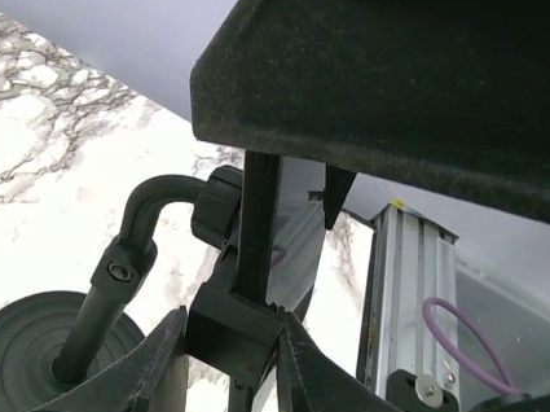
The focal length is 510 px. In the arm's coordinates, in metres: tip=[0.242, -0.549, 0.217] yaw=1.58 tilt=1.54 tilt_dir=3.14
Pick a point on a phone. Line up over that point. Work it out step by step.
Phone: pixel (289, 236)
Where the gripper would land: (234, 325)
Error right in the image ≈ 0.001 m
Error up in the image ≈ 0.012 m
Image right, in the arm's axes = (cos(yaw), sin(yaw)) = (cos(1.58), sin(1.58)) = (-0.009, 1.000)
Image up, in the arm's axes = (-sin(yaw), cos(yaw)) = (-1.000, -0.009)
Move = error right × image right + error up × image up = 0.001 × (-0.009, 1.000) + 0.012 × (-1.000, -0.009) = (-0.012, 0.001) m
Goal = tip + move = (0.242, -0.549) + (-0.012, 0.001) = (0.230, -0.548) m
Length of the move = √((-0.012)² + 0.001²) = 0.012 m
Lined up before moving (within 0.02 m)? 0.012 < 0.02, so yes
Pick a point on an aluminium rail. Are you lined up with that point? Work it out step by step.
Aluminium rail: pixel (408, 307)
Where the gripper would land: (234, 325)
Error right in the image ≈ 0.265 m
Error up in the image ≈ 0.191 m
Image right, in the arm's axes = (cos(yaw), sin(yaw)) = (cos(1.58), sin(1.58)) = (-0.009, 1.000)
Image up, in the arm's axes = (-sin(yaw), cos(yaw)) = (-1.000, -0.009)
Move = error right × image right + error up × image up = 0.265 × (-0.009, 1.000) + 0.191 × (-1.000, -0.009) = (-0.193, 0.263) m
Goal = tip + move = (0.242, -0.549) + (-0.193, 0.263) = (0.049, -0.286) m
Length of the move = √((-0.193)² + 0.263²) = 0.326 m
Lined up (within 0.02 m)? 0.326 ≥ 0.02, so no
